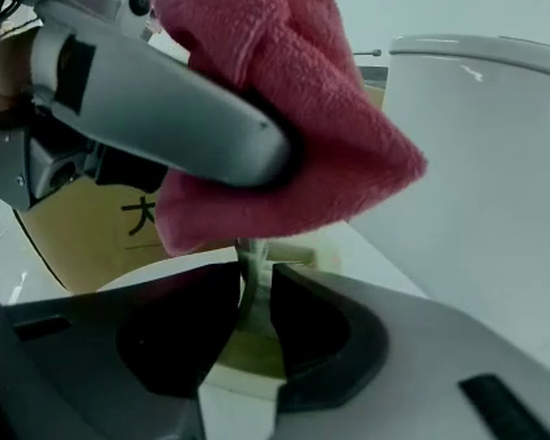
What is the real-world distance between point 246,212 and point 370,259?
0.829ft

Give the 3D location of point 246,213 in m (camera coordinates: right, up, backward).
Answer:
(-0.012, 0.003, -0.081)

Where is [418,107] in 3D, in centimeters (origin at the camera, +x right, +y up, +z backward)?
(19.0, 13.1, -19.8)

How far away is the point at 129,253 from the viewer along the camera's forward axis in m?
0.33

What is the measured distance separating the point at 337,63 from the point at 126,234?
1.286 ft

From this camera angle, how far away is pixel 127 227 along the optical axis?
29.7 cm

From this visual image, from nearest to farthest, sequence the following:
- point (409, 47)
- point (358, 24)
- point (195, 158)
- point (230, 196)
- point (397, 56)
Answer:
point (195, 158), point (230, 196), point (409, 47), point (397, 56), point (358, 24)

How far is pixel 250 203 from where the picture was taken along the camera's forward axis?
80 mm

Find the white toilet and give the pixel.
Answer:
[532,172]

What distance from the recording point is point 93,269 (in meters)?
0.32

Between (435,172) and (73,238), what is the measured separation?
0.58 meters

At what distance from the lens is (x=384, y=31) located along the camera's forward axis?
0.33 meters

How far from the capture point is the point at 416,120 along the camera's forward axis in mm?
209

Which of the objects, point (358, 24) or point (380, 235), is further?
point (358, 24)

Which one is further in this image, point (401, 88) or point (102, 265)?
point (102, 265)

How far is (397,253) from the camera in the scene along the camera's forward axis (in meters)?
0.29

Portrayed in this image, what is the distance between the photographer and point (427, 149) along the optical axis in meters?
0.21

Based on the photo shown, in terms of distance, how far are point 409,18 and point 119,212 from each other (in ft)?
2.46
